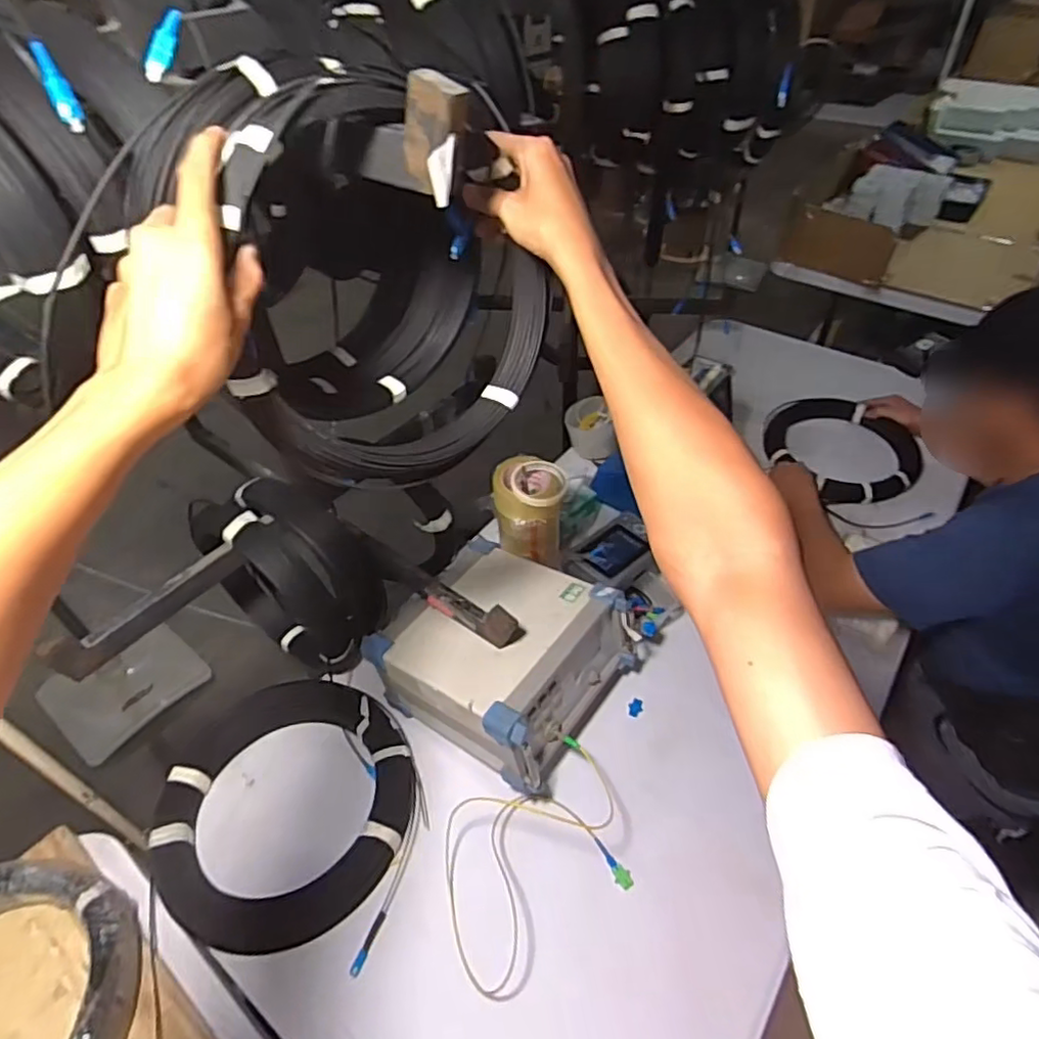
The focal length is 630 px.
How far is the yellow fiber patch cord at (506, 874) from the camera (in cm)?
80.8
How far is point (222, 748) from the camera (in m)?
0.810
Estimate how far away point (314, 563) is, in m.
0.932
